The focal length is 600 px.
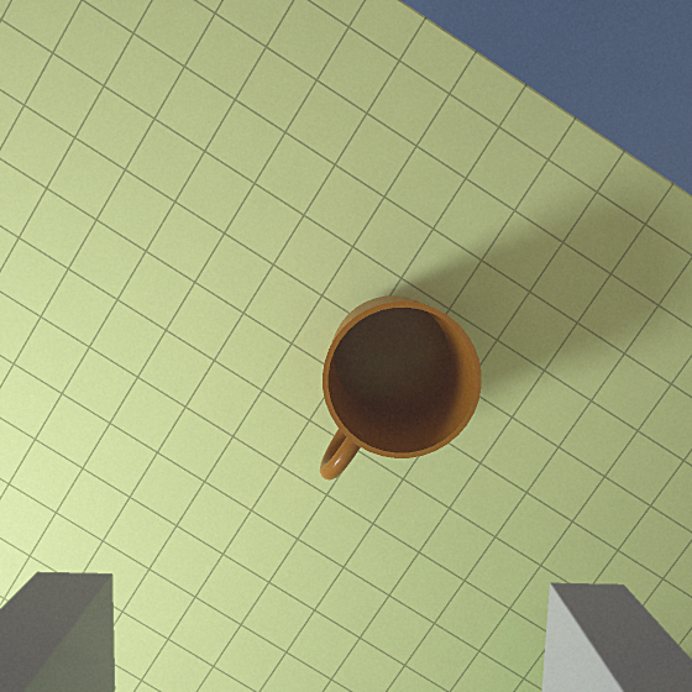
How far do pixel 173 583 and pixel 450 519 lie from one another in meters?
0.203

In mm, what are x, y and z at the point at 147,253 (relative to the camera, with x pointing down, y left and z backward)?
(-62, 133, -400)

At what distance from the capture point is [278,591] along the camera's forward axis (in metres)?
0.426

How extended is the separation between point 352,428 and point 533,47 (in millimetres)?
983

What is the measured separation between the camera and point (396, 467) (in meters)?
0.413

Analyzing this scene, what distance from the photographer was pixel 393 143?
38.9 centimetres

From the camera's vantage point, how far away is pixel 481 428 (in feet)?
1.342

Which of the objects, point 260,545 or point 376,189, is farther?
point 260,545

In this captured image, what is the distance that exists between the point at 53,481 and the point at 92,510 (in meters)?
0.034

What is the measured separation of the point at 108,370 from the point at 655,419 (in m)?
0.376

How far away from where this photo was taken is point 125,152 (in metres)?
0.393

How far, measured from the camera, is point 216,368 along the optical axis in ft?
1.339

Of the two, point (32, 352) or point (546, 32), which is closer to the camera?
point (32, 352)

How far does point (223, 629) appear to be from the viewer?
0.430 m

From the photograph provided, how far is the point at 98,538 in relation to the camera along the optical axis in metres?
0.424

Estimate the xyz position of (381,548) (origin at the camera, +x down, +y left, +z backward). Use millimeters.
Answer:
(143, -25, -420)

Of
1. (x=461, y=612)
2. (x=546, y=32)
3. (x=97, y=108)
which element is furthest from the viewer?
(x=546, y=32)

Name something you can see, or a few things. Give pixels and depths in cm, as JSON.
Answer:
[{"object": "mug", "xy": [397, 382], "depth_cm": 40.2}]
